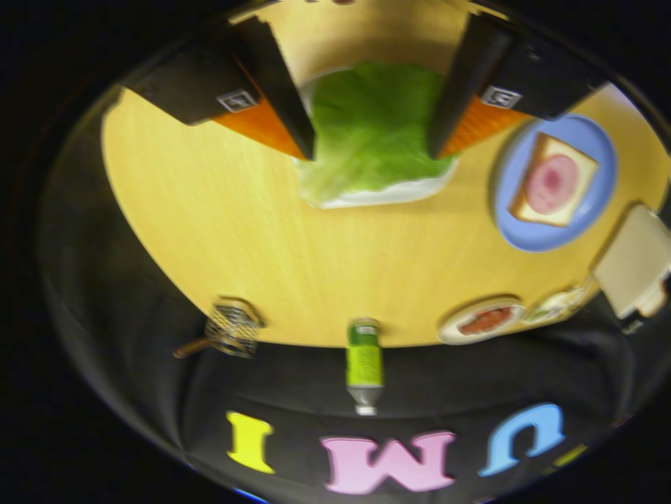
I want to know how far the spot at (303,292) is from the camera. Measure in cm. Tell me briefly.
Looks like 37.2 cm.

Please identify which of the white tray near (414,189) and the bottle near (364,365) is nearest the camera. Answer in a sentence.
The white tray is nearer the lens.

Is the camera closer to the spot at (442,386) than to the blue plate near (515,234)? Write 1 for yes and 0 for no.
0

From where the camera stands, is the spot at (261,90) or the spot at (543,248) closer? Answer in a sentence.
The closer one is the spot at (261,90).

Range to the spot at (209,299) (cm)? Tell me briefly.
45.1 cm or so.

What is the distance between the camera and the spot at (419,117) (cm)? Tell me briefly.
Depth: 11.9 cm.

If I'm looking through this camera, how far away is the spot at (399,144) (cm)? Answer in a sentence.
That's 13.7 cm.

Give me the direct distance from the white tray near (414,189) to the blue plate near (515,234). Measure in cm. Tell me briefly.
About 14.6 cm apart.

